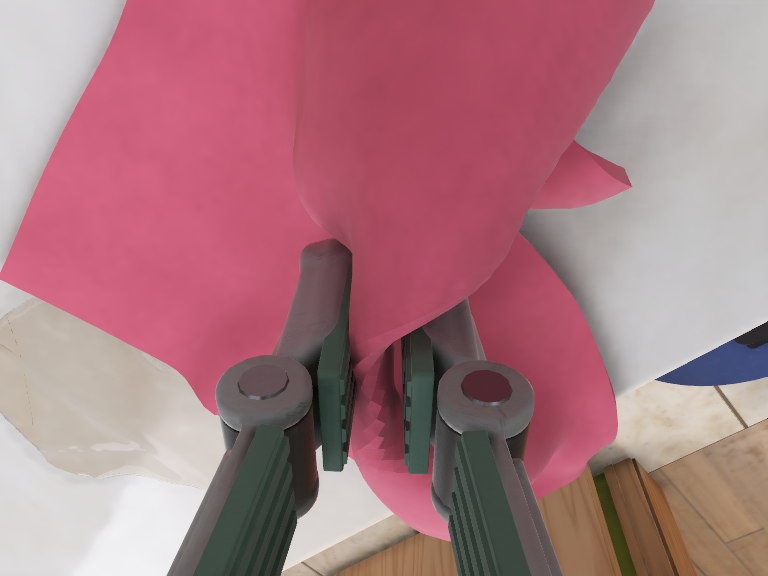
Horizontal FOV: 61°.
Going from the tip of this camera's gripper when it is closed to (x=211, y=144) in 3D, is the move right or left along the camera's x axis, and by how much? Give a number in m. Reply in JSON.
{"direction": "left", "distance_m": 0.039}

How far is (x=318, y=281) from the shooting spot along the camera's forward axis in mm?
127

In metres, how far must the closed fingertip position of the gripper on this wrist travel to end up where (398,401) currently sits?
0.017

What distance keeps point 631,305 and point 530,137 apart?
0.092m

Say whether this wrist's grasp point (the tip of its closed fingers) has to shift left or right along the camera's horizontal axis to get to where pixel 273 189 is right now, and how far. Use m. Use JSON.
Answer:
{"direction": "left", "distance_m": 0.025}

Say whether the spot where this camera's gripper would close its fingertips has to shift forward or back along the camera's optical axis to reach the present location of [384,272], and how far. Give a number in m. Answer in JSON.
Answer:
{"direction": "back", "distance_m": 0.032}

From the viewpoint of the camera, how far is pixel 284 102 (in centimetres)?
14.0

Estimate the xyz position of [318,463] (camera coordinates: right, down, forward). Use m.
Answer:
(-0.021, 0.057, 0.213)

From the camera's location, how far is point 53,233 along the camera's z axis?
0.531 ft

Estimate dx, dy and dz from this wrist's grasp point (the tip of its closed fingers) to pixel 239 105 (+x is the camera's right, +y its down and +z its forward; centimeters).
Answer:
(-3.1, -4.8, 0.8)

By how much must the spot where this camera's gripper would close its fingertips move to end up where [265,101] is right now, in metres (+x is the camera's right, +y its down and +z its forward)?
(-0.025, -0.048, 0.007)

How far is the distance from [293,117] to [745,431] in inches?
55.44

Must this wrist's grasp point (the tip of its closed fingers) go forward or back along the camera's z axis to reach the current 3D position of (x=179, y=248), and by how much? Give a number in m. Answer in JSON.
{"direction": "forward", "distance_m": 0.029}

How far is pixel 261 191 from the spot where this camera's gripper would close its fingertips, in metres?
0.046

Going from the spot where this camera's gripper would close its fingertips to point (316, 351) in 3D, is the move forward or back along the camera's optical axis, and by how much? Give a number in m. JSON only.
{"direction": "back", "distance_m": 0.024}

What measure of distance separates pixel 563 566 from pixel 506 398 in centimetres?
122.6

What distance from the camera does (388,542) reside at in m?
1.523

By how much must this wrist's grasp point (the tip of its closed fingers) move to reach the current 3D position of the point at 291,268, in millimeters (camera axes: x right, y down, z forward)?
(-22, -12, 26)

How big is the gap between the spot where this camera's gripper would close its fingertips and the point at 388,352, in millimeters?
16

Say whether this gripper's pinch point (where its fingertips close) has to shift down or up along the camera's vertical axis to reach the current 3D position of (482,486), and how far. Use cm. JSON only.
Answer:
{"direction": "down", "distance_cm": 1.9}
